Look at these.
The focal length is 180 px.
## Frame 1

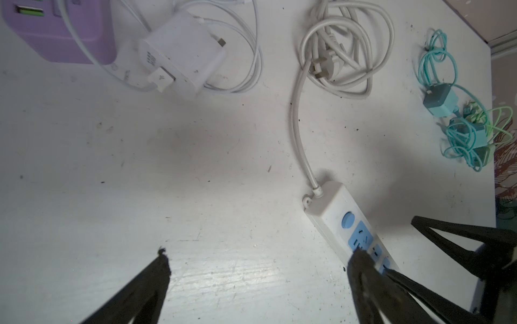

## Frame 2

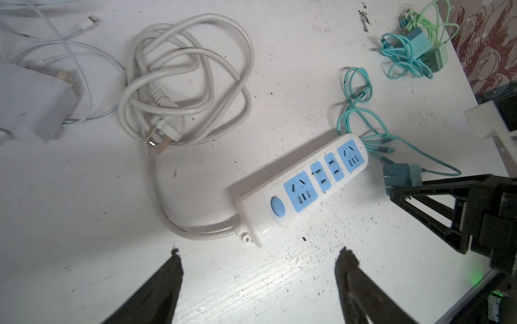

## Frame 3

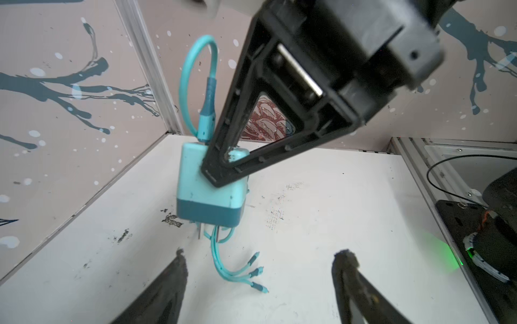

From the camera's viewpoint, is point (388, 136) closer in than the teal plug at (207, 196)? No.
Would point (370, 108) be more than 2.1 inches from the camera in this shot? Yes.
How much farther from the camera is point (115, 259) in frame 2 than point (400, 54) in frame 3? 4.1 inches.
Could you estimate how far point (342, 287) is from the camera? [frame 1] 9.6 inches.
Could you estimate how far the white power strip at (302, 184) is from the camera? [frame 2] 8.3 inches.
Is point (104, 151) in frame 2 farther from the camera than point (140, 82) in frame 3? No.
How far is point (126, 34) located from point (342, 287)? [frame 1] 14.2 inches.
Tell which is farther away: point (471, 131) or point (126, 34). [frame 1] Point (471, 131).
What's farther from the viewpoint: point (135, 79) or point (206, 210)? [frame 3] Point (135, 79).
